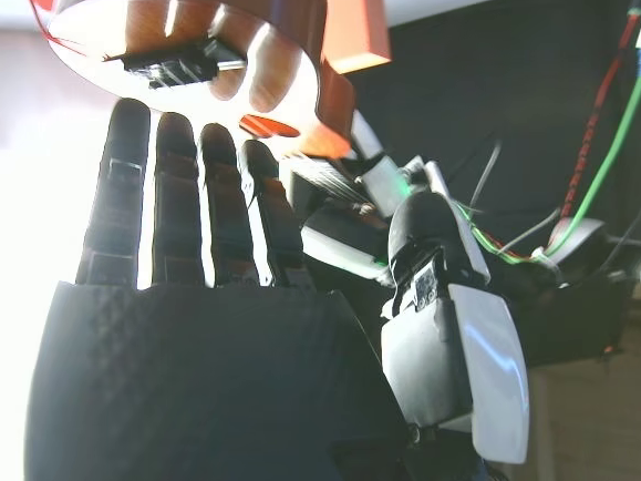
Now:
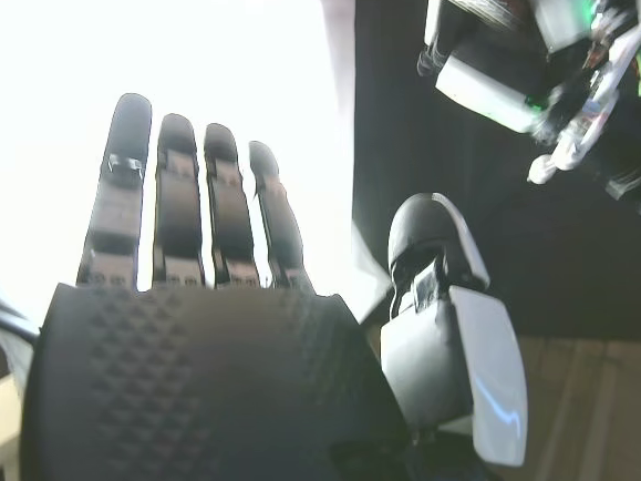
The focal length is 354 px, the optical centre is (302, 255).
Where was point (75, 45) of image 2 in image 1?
out of view
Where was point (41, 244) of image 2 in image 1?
out of view
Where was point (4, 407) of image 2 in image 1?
out of view
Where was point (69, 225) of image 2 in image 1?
out of view
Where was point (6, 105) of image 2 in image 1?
out of view
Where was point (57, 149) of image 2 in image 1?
out of view
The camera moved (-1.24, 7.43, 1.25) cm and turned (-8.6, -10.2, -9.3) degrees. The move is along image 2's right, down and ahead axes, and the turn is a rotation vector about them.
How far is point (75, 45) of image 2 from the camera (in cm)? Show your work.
In image 1: out of view, so can't triangulate
Depth by eye ~ 36.7 cm
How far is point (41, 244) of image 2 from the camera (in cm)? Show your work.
In image 1: out of view, so can't triangulate
Depth by eye ~ 38.6 cm
